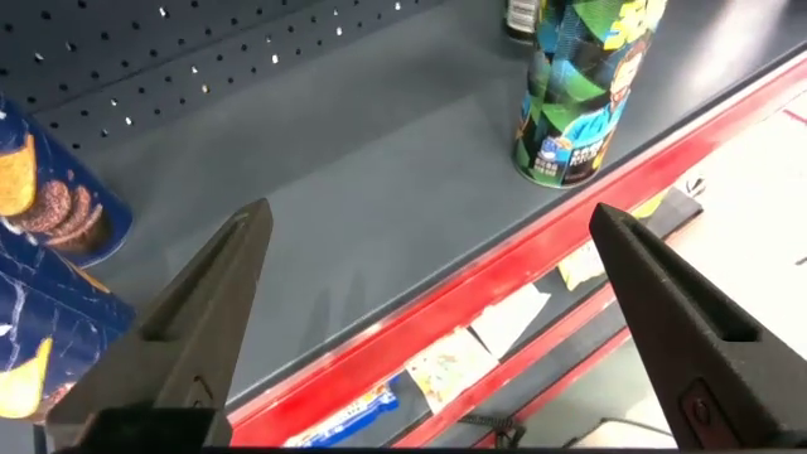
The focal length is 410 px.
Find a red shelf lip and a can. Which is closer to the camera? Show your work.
Red shelf lip: at (368, 360), depth ≈ 25.8 cm
Can: at (595, 32), depth ≈ 21.4 cm
Compare the depths: 21.4 < 25.8
Closer: can
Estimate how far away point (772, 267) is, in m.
1.25
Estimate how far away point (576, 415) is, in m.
1.02
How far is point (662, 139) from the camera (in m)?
0.32
